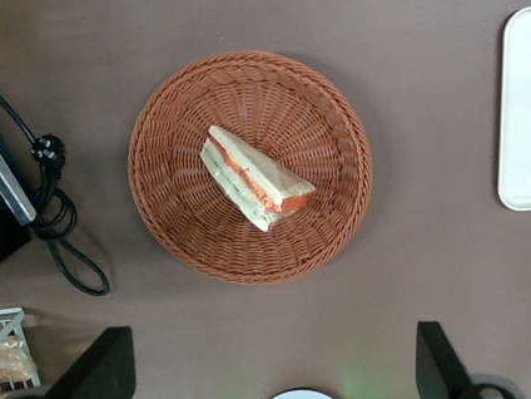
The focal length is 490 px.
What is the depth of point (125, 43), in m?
0.593
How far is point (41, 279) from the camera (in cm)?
68.0
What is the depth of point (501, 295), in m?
0.715
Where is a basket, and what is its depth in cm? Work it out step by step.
Pixel: (174, 215)
Edges: (128, 166), (372, 166)
Size in pixels = 372 - 128 = 244 px
True size ≈ 29.3 cm
Distance = focal length · true size / size in pixels = 490 · 29.3 / 244 = 58.8 cm
